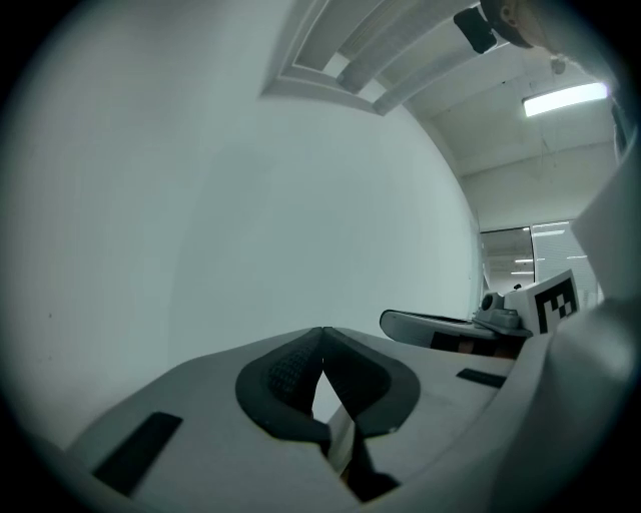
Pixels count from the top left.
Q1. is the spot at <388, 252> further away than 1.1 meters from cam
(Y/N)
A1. N

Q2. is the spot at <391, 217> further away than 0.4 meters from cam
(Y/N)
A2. Y

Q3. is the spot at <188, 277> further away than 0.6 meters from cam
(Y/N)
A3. N

